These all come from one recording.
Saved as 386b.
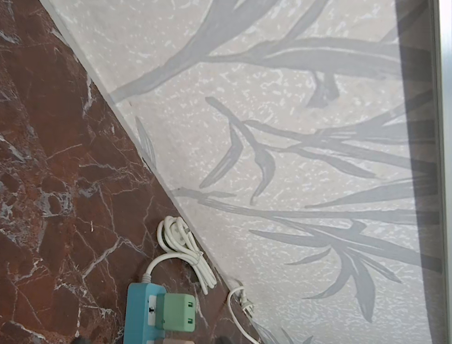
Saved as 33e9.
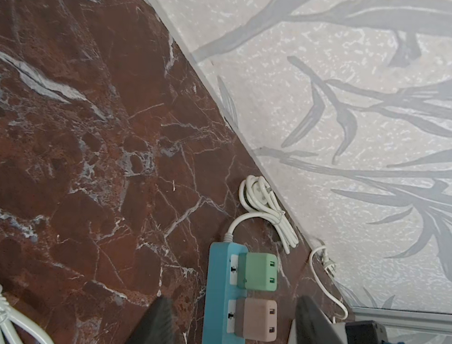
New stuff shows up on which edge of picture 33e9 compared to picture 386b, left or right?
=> left
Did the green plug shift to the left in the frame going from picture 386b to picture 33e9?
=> no
